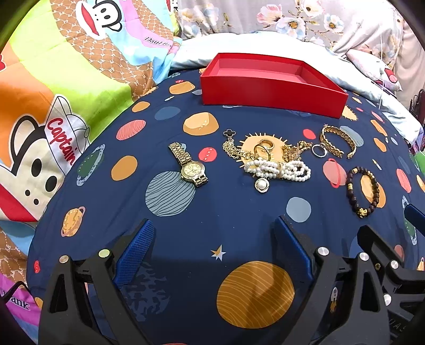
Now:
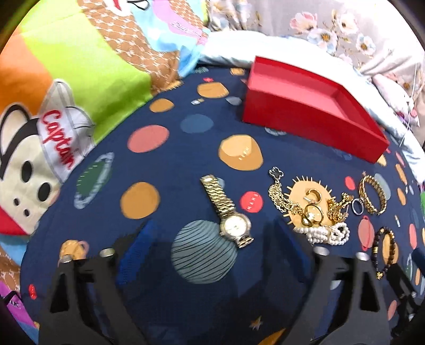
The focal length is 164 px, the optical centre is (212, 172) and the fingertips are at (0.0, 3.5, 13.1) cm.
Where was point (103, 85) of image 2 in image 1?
[92, 95]
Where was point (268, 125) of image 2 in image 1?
[225, 102]
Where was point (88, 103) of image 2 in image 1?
[83, 110]
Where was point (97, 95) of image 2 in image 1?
[88, 103]
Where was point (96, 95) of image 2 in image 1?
[88, 103]
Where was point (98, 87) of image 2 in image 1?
[89, 98]
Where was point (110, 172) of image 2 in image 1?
[102, 157]
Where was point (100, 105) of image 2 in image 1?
[92, 111]
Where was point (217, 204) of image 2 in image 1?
[179, 158]
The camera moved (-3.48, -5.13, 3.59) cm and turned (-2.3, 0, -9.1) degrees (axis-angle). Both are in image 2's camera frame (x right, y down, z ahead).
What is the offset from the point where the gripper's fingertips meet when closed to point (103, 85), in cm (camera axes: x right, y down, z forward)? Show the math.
Match in image 1: (92, 95)
Lens distortion: too large to triangulate
Depth ≈ 15.8 cm
Right of the camera ≈ -14.5 cm
Down from the camera ≈ -11.6 cm
From the fingertips = (right, down, depth) - fingertips = (-14.5, -11.6, 15.8) - (0.0, 3.5, 13.1) = (-14.5, -15.1, 2.7) cm
Is that point where the fingertips would close? no
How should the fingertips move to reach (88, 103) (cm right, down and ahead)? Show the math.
Match in image 1: (83, 110)
Lens distortion: too large to triangulate
Depth ≈ 14.6 cm
Right of the camera ≈ -15.4 cm
Down from the camera ≈ -8.5 cm
From the fingertips = (right, down, depth) - fingertips = (-15.4, -8.5, 14.6) - (0.0, 3.5, 13.1) = (-15.4, -12.0, 1.5) cm
Is that point where the fingertips would close? no
